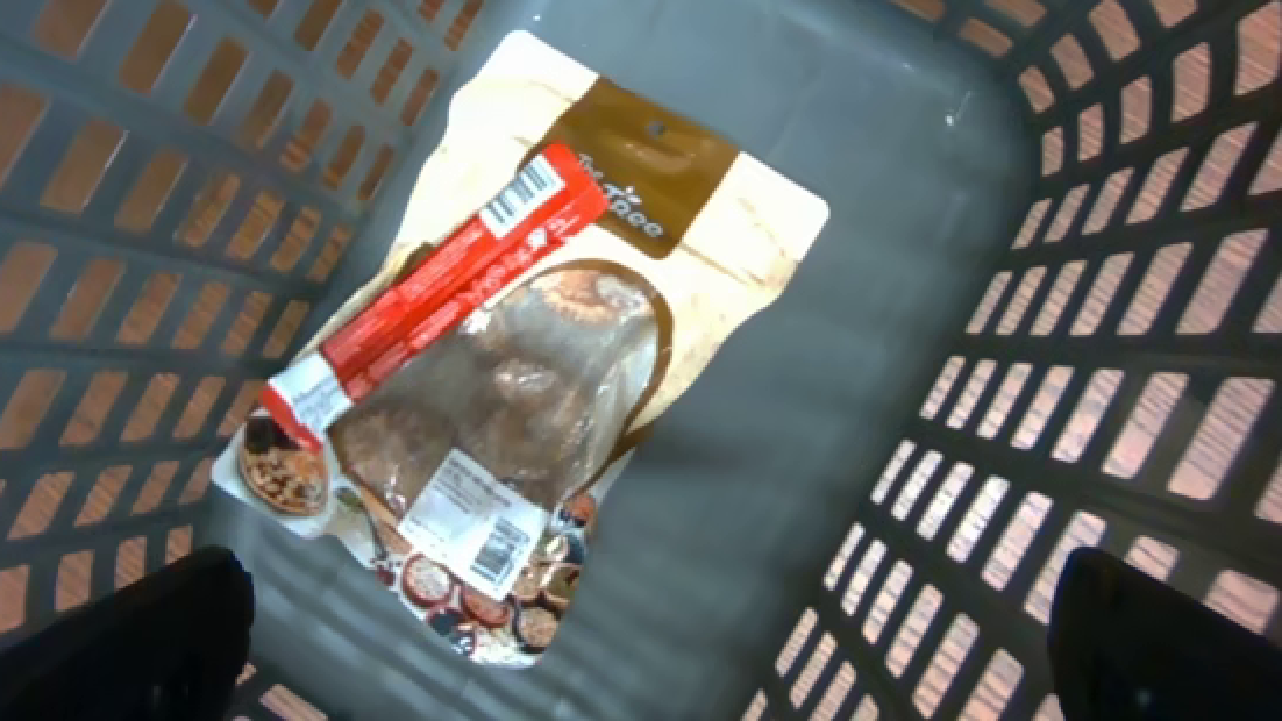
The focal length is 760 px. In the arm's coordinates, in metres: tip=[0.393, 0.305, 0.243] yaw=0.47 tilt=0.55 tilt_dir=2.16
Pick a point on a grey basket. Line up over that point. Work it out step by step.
Grey basket: pixel (1071, 75)
Where the gripper would land: (673, 451)
Offset right in the picture ≈ 0.140 m
Offset up in the picture ≈ 0.137 m
Picture right, in the arm's axes = (cos(yaw), sin(yaw)) = (cos(0.47), sin(0.47)) = (0.892, 0.453)
Picture up, in the arm's axes = (-sin(yaw), cos(yaw)) = (-0.453, 0.892)
Move = offset right × picture right + offset up × picture up = 0.140 × (0.892, 0.453) + 0.137 × (-0.453, 0.892) = (0.063, 0.186) m
Goal = tip + move = (0.393, 0.305) + (0.063, 0.186) = (0.456, 0.491) m
Length of the move = √(0.063² + 0.186²) = 0.196 m
Lined up to begin with (within 0.02 m)? 0.196 ≥ 0.02, so no
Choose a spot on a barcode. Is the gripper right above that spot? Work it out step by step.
Barcode: pixel (533, 184)
Where the gripper would land: (673, 451)
Offset right in the picture ≈ -0.053 m
Offset up in the picture ≈ 0.102 m
Picture right, in the arm's axes = (cos(yaw), sin(yaw)) = (cos(0.47), sin(0.47)) = (0.892, 0.453)
Picture up, in the arm's axes = (-sin(yaw), cos(yaw)) = (-0.453, 0.892)
Move = offset right × picture right + offset up × picture up = -0.053 × (0.892, 0.453) + 0.102 × (-0.453, 0.892) = (-0.093, 0.067) m
Goal = tip + move = (0.393, 0.305) + (-0.093, 0.067) = (0.300, 0.372) m
Length of the move = √((-0.093)² + 0.067²) = 0.115 m
Lined up (within 0.02 m)? 0.115 ≥ 0.02, so no
